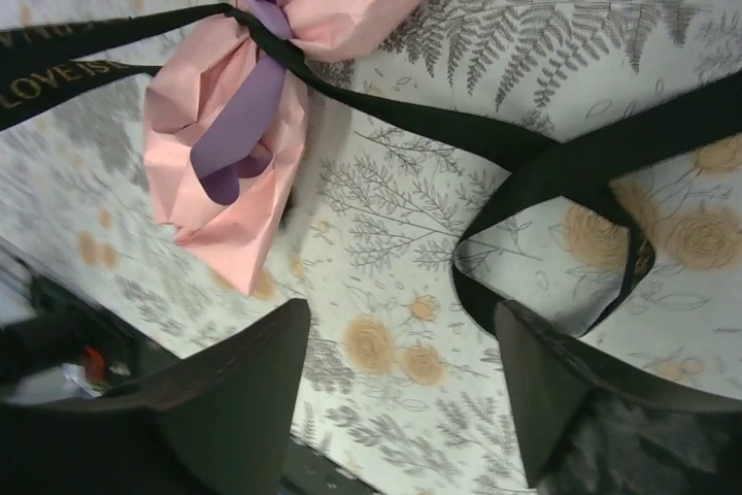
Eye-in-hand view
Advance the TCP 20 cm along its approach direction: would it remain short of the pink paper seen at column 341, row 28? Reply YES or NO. NO
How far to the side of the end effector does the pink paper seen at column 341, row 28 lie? Left by 3.0 cm
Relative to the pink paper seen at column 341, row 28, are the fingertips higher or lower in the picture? Lower
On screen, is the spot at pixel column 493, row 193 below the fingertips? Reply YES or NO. NO
